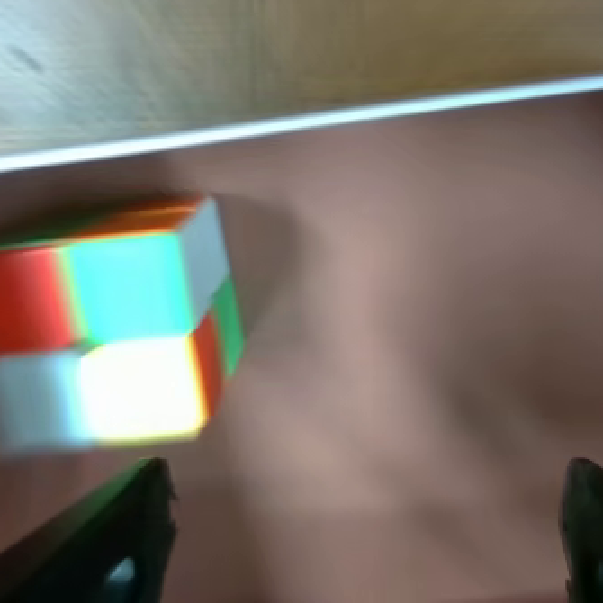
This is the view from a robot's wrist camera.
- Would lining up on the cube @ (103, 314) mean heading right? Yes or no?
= no
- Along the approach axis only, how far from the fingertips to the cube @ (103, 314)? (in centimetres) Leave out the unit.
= 4.3
